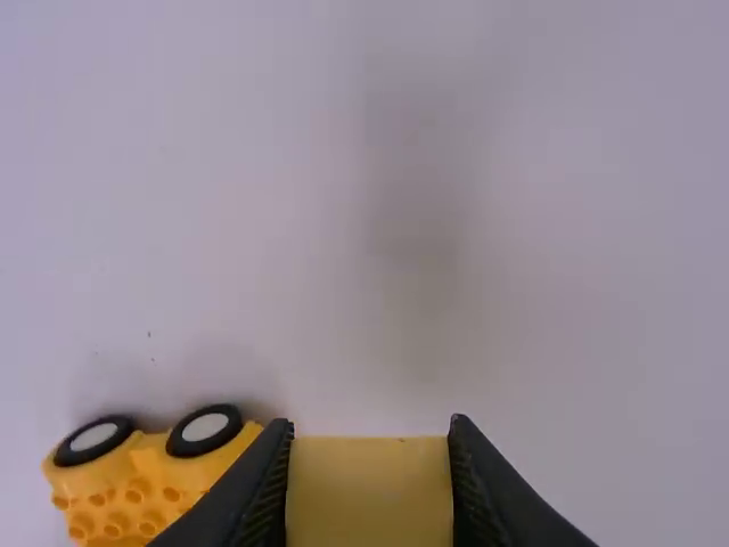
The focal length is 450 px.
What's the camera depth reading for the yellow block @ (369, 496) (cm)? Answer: 8.3 cm.
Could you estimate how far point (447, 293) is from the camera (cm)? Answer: 15.5 cm.
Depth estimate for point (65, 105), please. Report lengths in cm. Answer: 14.9 cm.
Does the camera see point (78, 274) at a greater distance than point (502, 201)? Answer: Yes.
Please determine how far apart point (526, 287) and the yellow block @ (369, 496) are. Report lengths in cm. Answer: 9.4 cm.
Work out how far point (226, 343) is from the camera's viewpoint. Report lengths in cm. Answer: 17.2 cm.
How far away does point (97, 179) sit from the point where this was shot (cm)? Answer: 15.6 cm.
